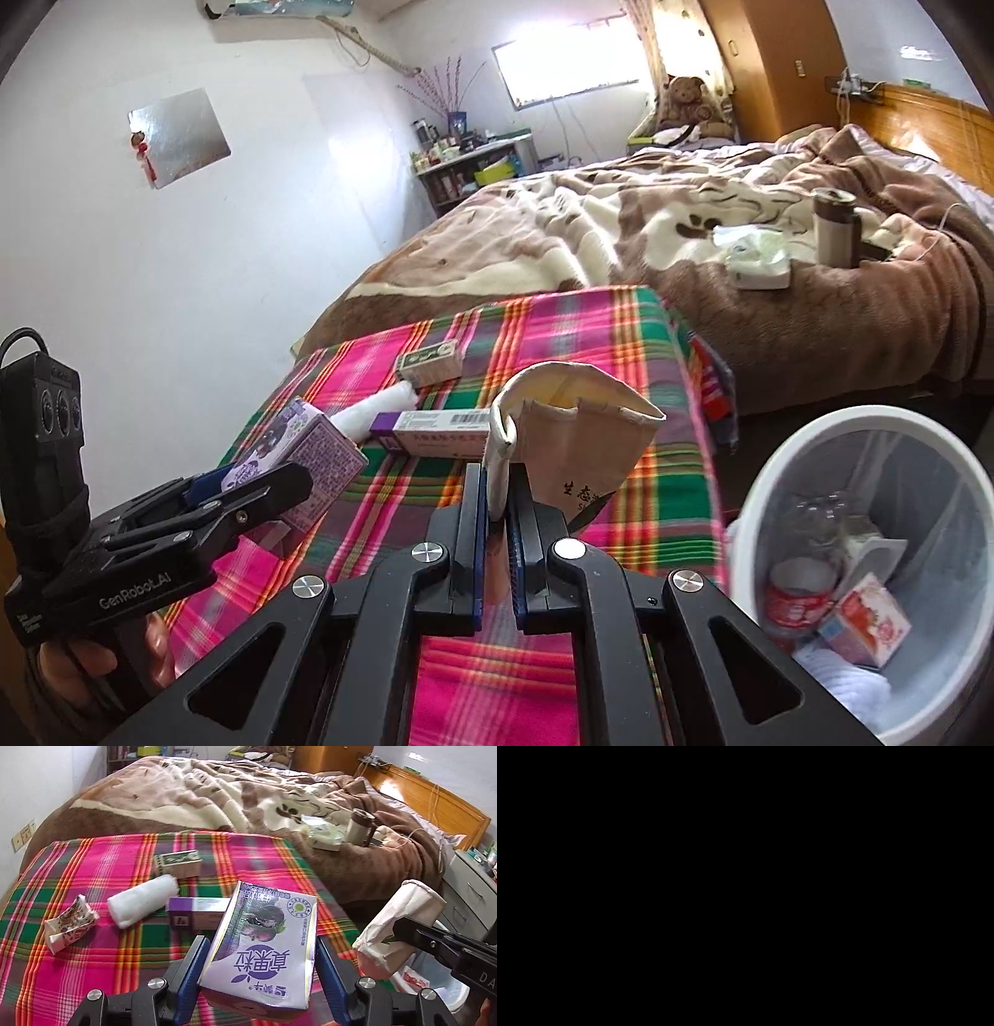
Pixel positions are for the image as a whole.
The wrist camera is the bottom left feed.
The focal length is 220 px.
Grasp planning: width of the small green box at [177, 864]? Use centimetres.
4.1 cm.
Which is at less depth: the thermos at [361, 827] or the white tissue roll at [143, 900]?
The white tissue roll.
